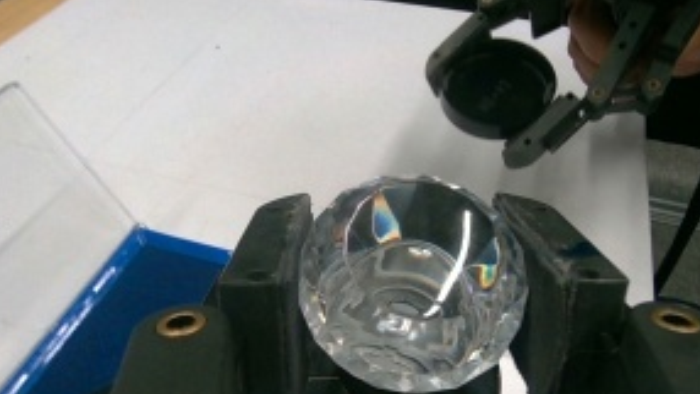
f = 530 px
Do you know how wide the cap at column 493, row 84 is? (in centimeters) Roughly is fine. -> 6 centimeters
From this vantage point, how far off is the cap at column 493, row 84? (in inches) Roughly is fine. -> 10 inches
